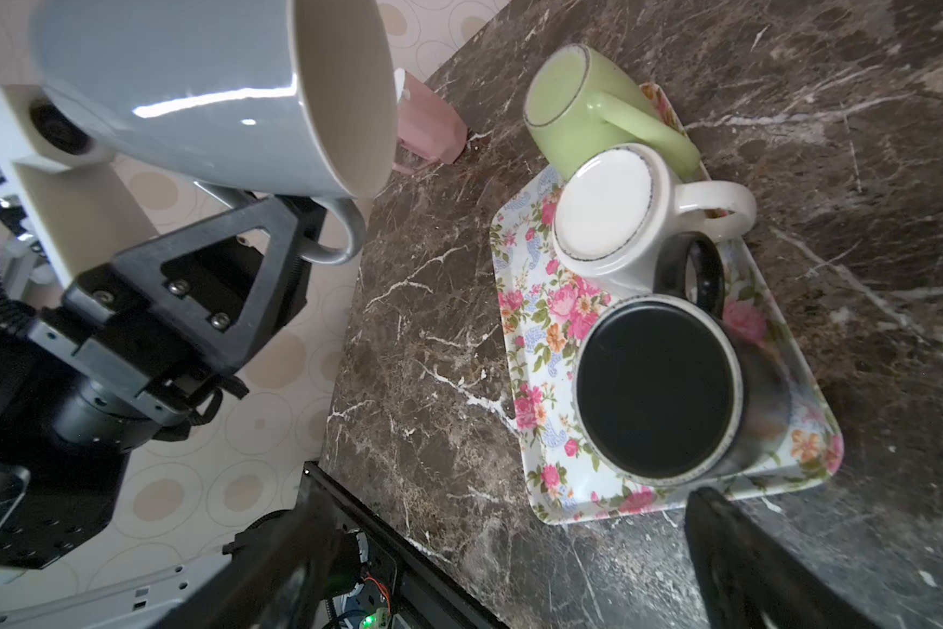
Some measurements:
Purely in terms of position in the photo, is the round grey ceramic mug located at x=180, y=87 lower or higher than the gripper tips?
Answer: higher
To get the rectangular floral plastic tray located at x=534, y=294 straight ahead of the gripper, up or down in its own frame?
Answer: down
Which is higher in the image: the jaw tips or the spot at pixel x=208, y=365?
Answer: the spot at pixel x=208, y=365
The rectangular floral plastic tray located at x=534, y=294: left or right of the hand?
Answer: right
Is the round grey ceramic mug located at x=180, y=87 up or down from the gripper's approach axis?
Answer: up
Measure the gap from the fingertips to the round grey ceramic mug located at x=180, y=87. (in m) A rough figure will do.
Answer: about 0.15 m
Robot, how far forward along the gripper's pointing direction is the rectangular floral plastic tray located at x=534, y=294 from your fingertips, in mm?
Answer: about 266 mm
